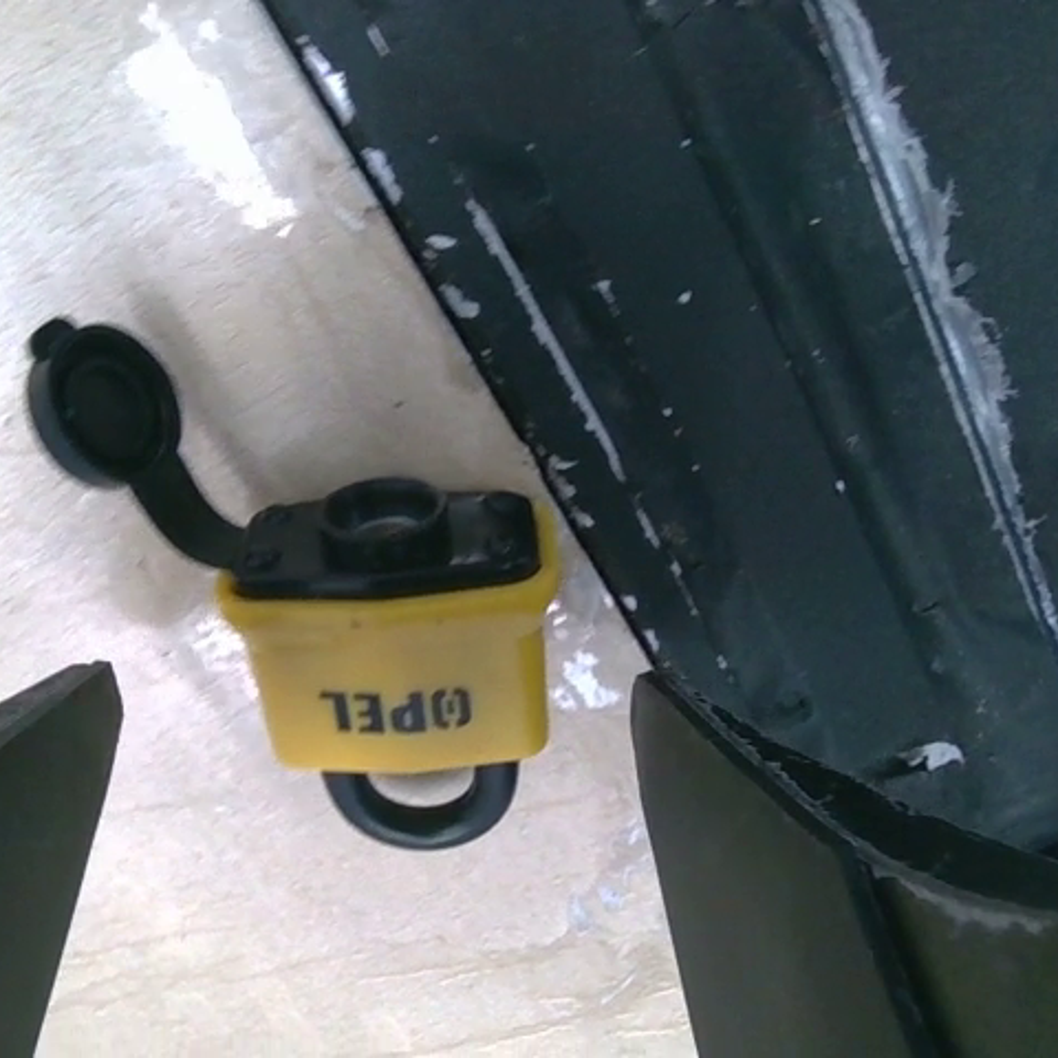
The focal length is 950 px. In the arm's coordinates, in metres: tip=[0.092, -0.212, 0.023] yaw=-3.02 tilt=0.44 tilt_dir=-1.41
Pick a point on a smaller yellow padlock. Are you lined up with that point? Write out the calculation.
Smaller yellow padlock: at (384, 589)
Where the gripper would land: (371, 692)
Gap right in the picture ≈ 0.003 m
Gap up in the picture ≈ 0.021 m
Picture right, in the arm's axes = (cos(yaw), sin(yaw)) = (cos(-3.02), sin(-3.02)) = (-0.993, -0.121)
Picture up, in the arm's axes = (-sin(yaw), cos(yaw)) = (0.121, -0.993)
Move = gap right · picture right + gap up · picture up = 0.003 · (-0.993, -0.121) + 0.021 · (0.121, -0.993) = (0.000, -0.021) m
Target = tip + move = (0.092, -0.212) + (0.000, -0.021) = (0.092, -0.233) m
Length of the move = √(0.000² + (-0.021)²) = 0.021 m
Lined up (within 0.02 m)? 0.021 ≥ 0.02, so no
